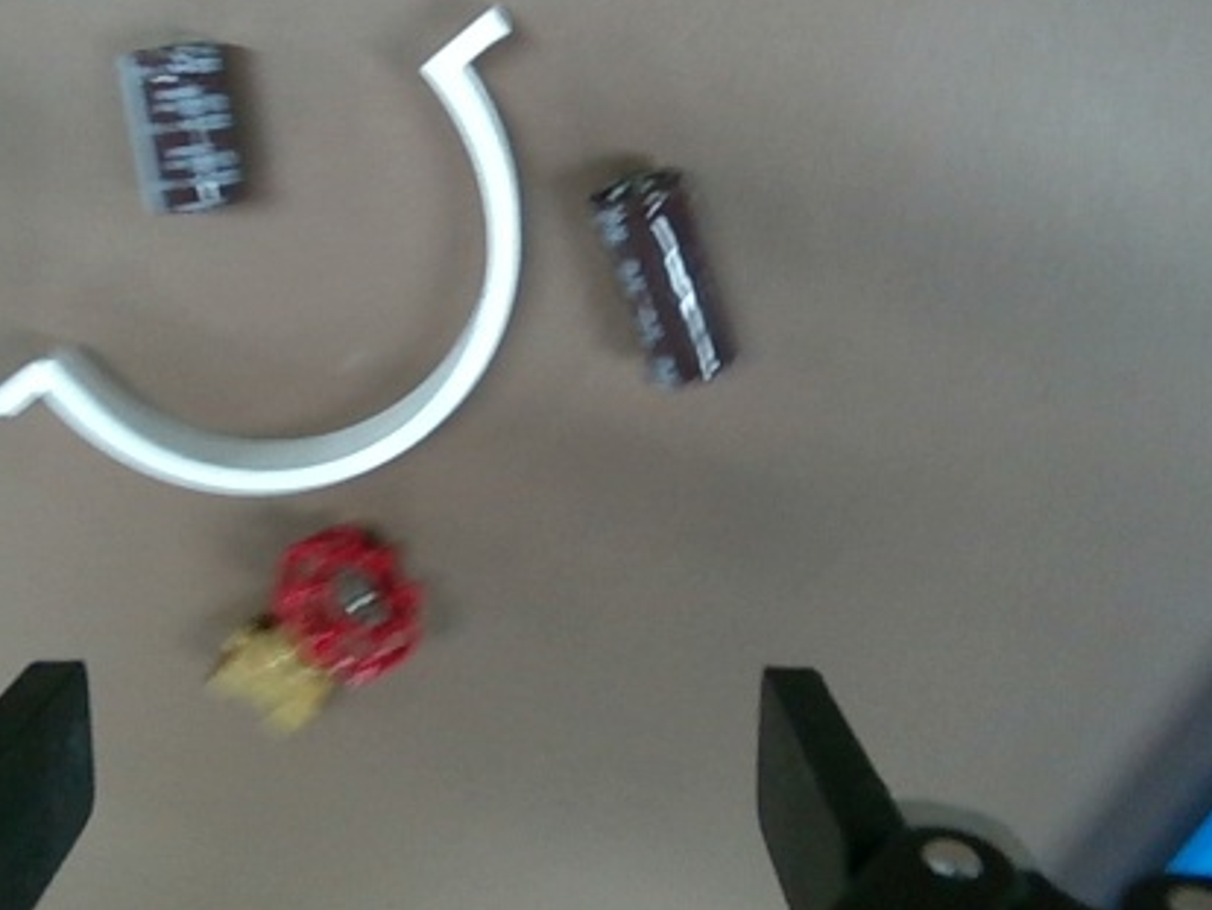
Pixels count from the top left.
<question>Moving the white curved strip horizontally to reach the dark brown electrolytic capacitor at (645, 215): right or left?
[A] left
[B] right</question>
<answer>B</answer>
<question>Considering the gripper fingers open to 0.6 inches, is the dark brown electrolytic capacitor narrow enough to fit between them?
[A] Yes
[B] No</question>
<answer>B</answer>
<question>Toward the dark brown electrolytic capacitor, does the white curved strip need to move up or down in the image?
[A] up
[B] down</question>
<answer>A</answer>
